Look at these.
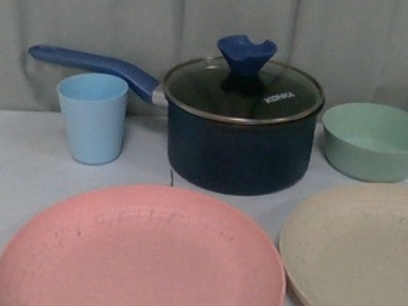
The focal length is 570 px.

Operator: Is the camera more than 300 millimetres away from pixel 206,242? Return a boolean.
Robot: true
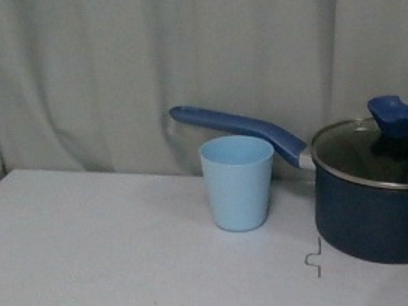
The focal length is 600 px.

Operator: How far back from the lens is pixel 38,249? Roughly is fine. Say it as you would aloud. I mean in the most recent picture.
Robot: six hundred thirty-two millimetres
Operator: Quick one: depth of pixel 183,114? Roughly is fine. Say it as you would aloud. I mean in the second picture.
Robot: six hundred ninety-seven millimetres
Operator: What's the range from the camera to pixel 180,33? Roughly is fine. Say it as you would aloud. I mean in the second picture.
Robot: six hundred sixty-five millimetres
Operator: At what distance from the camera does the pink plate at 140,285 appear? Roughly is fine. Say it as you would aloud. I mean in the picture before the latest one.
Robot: four hundred sixty-six millimetres
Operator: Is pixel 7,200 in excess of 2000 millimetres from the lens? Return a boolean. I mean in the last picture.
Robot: false
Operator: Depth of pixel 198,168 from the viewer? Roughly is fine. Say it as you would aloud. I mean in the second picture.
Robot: seven hundred fifty-five millimetres
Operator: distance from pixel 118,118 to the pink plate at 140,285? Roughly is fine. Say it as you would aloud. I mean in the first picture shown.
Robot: two hundred thirteen millimetres
